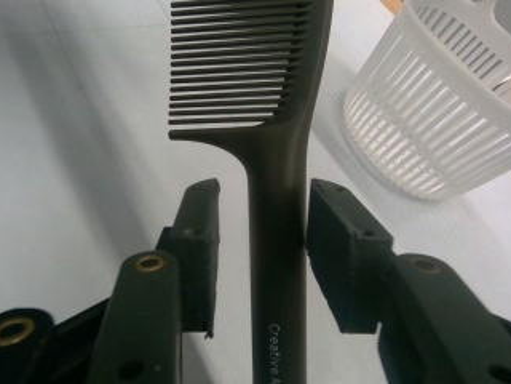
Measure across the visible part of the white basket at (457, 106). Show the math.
Physical size ≈ 12.5 cm
Opposite edges: (384, 33), (510, 169)
Apparent size = √((510 − 384)² + (169 − 33)²) = 185 px
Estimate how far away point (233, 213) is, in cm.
21.7
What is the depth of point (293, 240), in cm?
9.2
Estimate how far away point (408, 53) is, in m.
0.221
